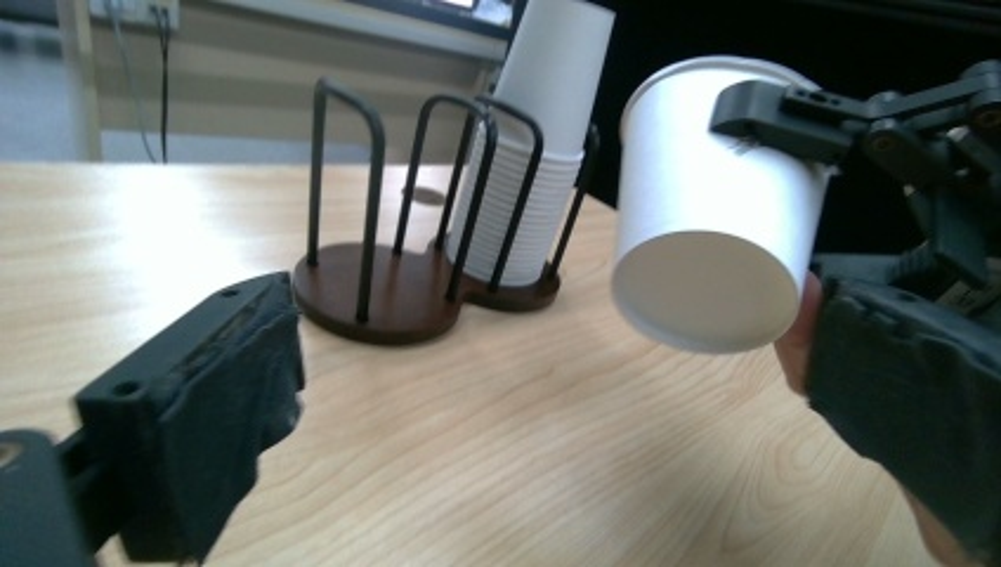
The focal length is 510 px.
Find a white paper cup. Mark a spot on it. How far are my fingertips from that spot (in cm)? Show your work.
Where the fingertips would meet: at (544, 317), depth: about 11.4 cm
White paper cup: at (721, 199), depth: about 14.4 cm
Ahead = object depth - fingertip depth = 14.4 - 11.4 = 3.0 cm
Right of the fingertips: about 5.2 cm
Down from the fingertips: about -3.1 cm
Distance = sqrt(ahead^2 + right^2 + down^2) = sqrt(3.0^2 + 5.2^2 + (-3.1)^2) = 6.8 cm
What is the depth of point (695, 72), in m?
0.182
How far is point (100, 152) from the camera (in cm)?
129.5
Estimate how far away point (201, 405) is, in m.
0.061
